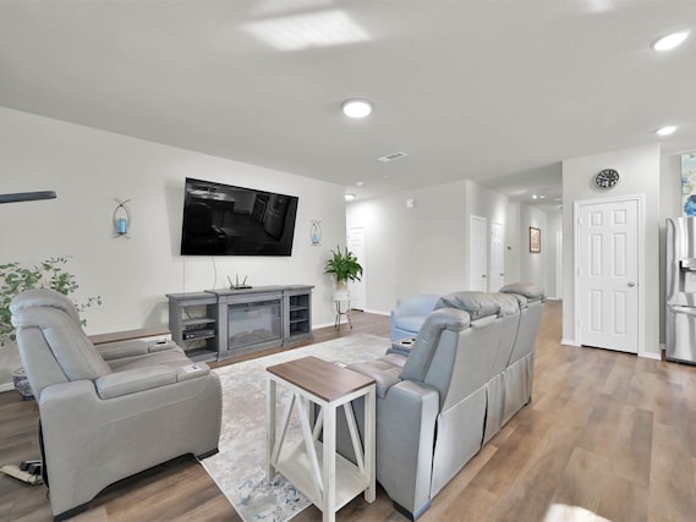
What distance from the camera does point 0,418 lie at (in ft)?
7.48

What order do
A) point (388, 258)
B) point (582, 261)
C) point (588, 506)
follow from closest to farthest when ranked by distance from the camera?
1. point (588, 506)
2. point (582, 261)
3. point (388, 258)

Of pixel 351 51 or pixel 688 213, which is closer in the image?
pixel 351 51

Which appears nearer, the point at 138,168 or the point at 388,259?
the point at 138,168

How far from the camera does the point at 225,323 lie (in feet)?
12.3

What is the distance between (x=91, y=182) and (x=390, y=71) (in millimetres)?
3245

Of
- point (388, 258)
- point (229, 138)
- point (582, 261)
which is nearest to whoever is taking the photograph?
point (229, 138)

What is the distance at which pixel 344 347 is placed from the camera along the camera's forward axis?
425 cm

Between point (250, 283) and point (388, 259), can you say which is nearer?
point (250, 283)

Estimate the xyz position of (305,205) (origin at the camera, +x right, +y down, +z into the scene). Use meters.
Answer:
(-0.75, -0.95, 5.29)

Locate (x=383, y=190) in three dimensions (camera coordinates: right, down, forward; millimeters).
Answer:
(718, -1461, 6351)

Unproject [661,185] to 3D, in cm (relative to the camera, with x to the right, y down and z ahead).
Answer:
(420, -102, 423)

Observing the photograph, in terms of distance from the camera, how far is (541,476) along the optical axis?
1.74 metres

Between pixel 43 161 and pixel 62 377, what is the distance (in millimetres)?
2683

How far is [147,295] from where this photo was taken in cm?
358

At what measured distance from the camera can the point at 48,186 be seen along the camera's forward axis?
3.00 m

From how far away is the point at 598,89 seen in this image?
256cm

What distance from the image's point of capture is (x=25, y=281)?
8.63 ft

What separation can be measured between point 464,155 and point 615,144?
1743 millimetres

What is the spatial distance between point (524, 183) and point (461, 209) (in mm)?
1424

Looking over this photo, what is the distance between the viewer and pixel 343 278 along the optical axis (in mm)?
5491

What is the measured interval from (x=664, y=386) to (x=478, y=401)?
8.38 feet

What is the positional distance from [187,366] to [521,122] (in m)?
3.68
